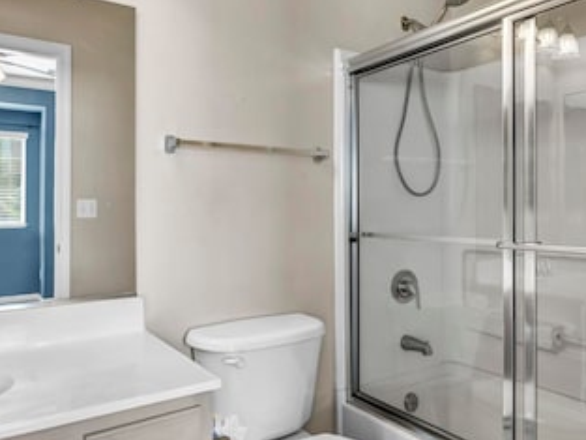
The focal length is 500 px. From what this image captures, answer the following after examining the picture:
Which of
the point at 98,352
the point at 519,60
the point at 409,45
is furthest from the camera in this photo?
the point at 409,45

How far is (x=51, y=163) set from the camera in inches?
55.6

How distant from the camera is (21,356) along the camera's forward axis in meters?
1.26

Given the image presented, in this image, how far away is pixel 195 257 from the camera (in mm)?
1669

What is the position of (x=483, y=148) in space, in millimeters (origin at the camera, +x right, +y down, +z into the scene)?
(674, -255, 1818)

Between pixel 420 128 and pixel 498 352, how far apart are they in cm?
90

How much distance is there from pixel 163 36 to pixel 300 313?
1.10 metres

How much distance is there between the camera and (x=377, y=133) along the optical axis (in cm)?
207

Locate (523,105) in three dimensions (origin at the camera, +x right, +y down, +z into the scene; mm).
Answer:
(696, -350, 1560)

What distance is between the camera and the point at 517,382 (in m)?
1.60

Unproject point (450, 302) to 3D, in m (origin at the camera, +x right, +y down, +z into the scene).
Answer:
(0.62, 0.32, 2.02)

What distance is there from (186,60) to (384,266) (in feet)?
3.66

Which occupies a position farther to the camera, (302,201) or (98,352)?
(302,201)

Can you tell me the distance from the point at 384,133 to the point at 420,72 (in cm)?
27

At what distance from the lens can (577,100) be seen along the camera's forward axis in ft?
5.86

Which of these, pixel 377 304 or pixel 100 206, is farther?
pixel 377 304

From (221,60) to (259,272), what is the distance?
0.76 meters

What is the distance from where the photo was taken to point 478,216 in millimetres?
1839

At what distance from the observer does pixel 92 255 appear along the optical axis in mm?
1477

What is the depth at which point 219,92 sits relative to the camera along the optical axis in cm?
170

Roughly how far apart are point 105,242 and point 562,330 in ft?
4.96

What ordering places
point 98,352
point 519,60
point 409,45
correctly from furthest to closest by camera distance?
point 409,45
point 519,60
point 98,352

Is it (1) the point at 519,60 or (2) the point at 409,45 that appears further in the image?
(2) the point at 409,45
